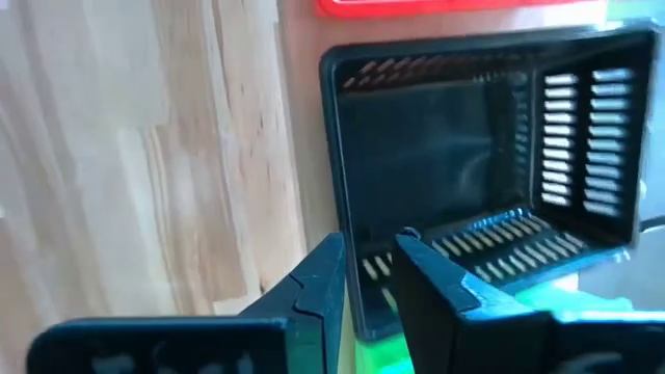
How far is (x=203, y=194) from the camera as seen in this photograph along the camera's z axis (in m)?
0.298

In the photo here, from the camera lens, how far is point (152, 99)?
0.269m

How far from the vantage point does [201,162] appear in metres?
0.292

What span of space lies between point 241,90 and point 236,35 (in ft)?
0.145

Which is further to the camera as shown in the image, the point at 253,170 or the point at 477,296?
the point at 253,170

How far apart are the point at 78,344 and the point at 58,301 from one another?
0.330 m

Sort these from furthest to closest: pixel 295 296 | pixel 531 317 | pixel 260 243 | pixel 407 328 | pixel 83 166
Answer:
pixel 260 243
pixel 83 166
pixel 407 328
pixel 295 296
pixel 531 317

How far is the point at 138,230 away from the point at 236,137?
0.115 metres

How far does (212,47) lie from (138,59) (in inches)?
2.23

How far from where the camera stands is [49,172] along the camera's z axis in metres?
0.258

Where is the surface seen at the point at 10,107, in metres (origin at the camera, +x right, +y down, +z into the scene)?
(-0.237, -0.059, 0.242)

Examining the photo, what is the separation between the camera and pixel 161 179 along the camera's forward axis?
0.933 feet

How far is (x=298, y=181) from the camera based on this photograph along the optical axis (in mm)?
322

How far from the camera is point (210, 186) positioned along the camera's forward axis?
29.8cm

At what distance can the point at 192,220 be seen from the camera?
0.985ft

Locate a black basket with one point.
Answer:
[469, 176]

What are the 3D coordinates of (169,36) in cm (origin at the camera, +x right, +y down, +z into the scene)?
(-13.2, -12.0, 26.3)

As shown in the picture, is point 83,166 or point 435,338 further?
point 83,166
